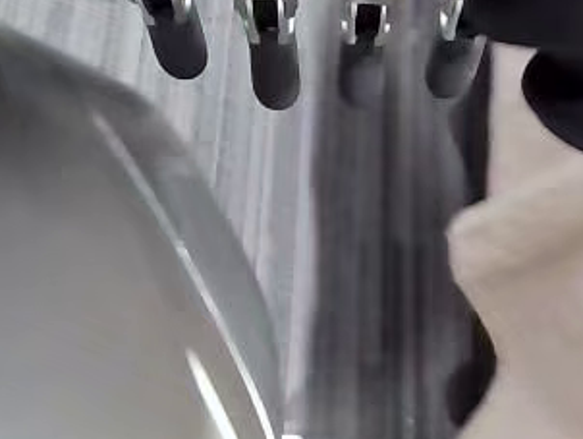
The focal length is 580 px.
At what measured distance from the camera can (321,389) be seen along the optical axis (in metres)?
0.569

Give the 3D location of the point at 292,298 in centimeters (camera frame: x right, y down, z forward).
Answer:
(0.3, 7.7, 58.7)

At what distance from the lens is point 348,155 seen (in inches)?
25.07

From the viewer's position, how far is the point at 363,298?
600 millimetres

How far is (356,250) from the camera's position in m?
0.611

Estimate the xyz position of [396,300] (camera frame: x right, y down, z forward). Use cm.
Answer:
(11.0, 8.4, 60.5)

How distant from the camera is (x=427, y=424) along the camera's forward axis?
58.1cm

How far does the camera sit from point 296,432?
55.7cm

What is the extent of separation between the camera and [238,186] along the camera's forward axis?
608mm

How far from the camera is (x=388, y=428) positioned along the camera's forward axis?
572 mm

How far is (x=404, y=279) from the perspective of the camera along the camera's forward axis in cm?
61.3
